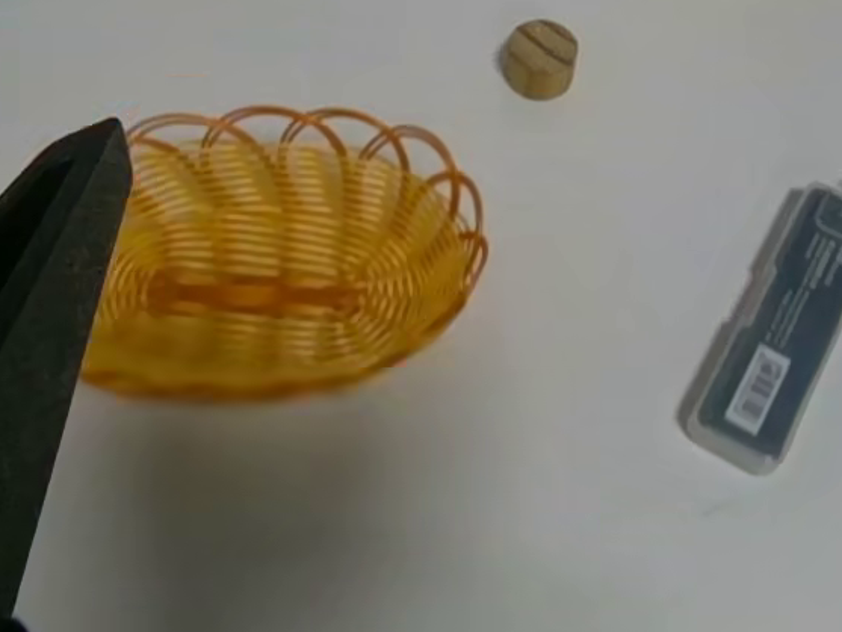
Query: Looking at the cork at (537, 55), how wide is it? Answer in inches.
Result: About 1.3 inches.
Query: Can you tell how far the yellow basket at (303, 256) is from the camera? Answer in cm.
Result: I'd say 39.9 centimeters.
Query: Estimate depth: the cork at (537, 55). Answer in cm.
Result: It's 44.2 centimeters away.
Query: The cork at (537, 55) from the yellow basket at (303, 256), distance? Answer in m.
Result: Just about 0.140 meters.
